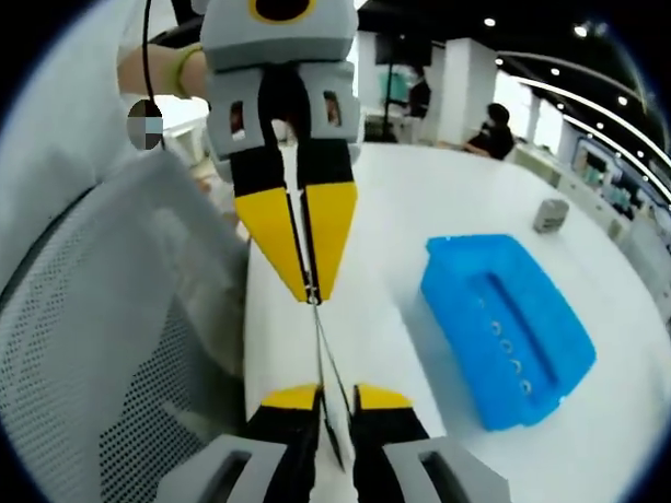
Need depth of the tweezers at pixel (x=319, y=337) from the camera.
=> Looks like 172 mm.
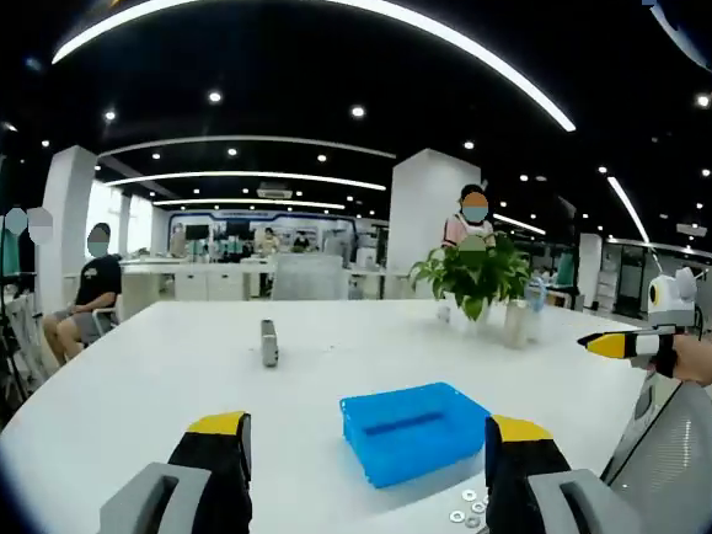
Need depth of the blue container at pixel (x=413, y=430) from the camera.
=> Looks like 295 mm.
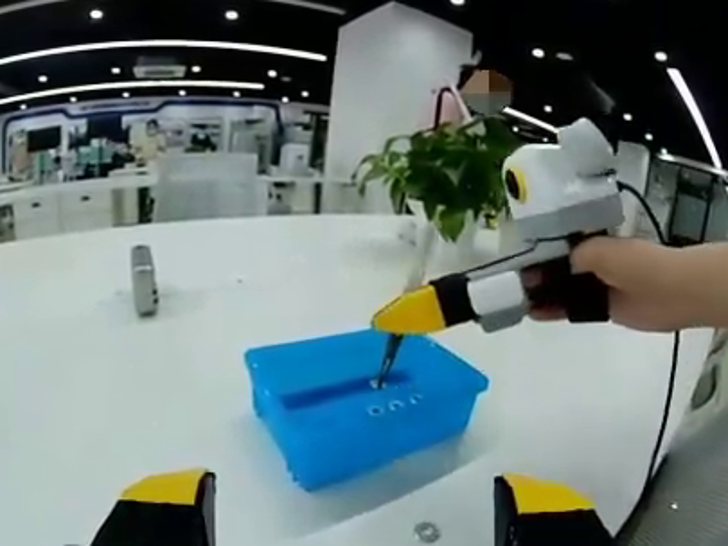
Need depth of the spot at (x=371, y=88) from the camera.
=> Looks like 3000 mm.
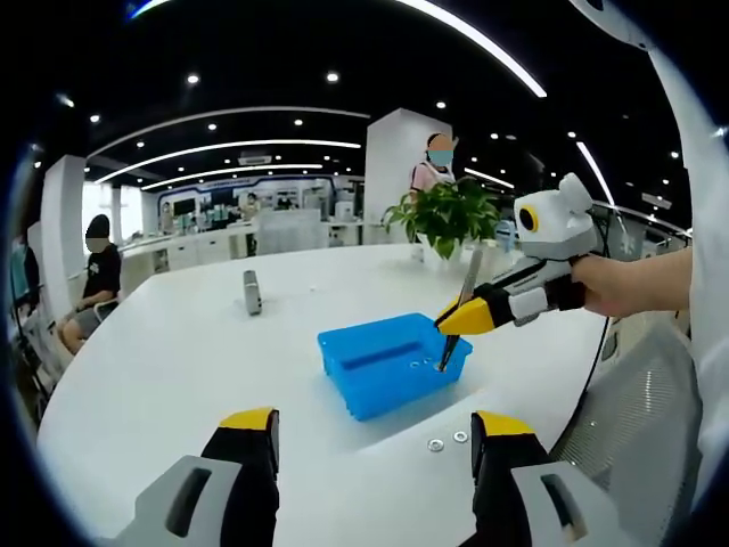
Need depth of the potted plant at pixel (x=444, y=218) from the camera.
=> Looks like 655 mm.
